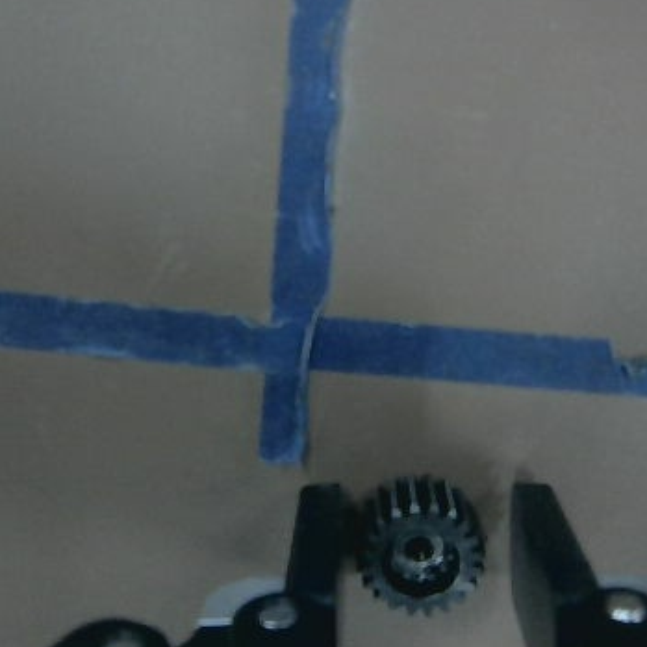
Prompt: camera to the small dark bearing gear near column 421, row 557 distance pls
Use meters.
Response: 0.153 m

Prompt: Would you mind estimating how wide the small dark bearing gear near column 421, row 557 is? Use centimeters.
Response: 2.2 cm

